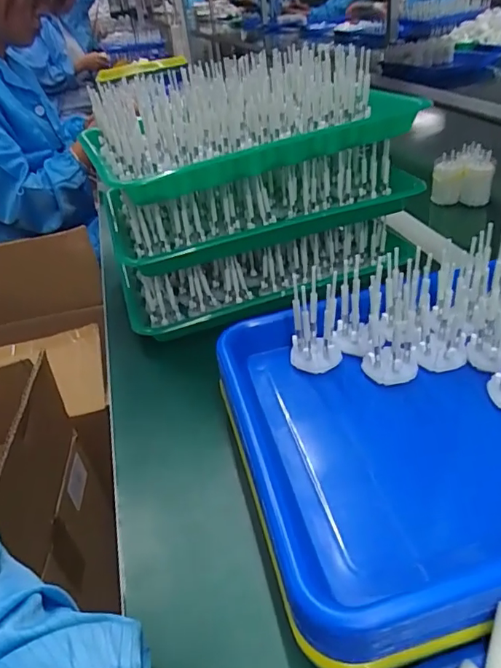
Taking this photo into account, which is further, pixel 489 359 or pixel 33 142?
pixel 33 142

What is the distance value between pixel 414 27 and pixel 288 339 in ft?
6.61

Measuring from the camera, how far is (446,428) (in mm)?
335

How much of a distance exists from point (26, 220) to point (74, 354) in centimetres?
37.0

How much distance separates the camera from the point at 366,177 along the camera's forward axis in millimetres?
559

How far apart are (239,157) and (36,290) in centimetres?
81.3

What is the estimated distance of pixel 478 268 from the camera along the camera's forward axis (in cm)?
38.0

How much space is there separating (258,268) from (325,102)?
7.76 inches

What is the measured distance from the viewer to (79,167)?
1.01m

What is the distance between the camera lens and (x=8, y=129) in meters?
0.99

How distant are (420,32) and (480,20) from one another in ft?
0.75

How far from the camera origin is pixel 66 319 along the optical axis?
104.9 centimetres

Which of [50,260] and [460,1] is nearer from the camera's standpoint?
[50,260]

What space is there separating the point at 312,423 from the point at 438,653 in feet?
0.50

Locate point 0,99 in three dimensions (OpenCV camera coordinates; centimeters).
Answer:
(-49.2, -46.2, 98.0)

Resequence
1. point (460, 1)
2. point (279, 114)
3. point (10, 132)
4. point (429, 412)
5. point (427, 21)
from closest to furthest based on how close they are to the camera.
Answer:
point (429, 412), point (279, 114), point (10, 132), point (427, 21), point (460, 1)

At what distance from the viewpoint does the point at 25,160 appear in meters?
1.00

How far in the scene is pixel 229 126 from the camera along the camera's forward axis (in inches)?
19.98

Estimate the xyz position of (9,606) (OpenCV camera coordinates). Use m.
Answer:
(-0.133, 0.151, 0.276)

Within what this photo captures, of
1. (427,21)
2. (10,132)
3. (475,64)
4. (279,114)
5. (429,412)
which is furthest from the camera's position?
(427,21)

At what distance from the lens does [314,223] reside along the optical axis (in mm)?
509

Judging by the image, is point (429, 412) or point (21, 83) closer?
point (429, 412)

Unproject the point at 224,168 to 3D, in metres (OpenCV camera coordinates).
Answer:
(-0.023, -0.144, 0.434)
